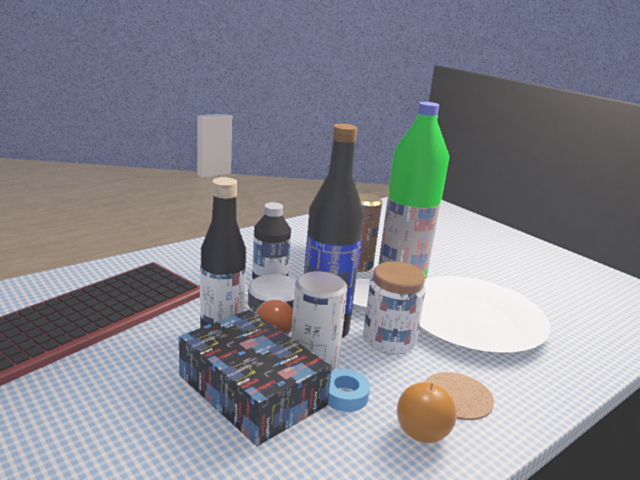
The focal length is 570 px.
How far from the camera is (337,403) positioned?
2.252 feet

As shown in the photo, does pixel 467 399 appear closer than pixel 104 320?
Yes

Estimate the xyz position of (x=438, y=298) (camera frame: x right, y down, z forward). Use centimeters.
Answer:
(19.7, 9.7, 95.5)

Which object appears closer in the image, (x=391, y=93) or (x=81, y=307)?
(x=81, y=307)

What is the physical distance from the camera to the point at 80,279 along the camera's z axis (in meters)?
0.924

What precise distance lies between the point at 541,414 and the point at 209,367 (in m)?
0.412

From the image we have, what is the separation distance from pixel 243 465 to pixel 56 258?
2404 mm

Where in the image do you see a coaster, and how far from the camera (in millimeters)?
[465, 394], 732 millimeters

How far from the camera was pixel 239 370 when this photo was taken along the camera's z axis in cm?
64.7

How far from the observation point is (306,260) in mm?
800

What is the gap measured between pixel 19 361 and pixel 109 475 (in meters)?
0.216

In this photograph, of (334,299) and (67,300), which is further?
(67,300)

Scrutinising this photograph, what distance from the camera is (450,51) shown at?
3.821m

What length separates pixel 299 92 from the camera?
3889 mm

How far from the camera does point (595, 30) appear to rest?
3806 mm

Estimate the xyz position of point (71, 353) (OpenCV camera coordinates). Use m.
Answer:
(-0.321, 0.146, 0.742)

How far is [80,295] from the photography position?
2.789 ft

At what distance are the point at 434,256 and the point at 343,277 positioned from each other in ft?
1.276

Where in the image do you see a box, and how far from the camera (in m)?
[254, 374], 0.643 m
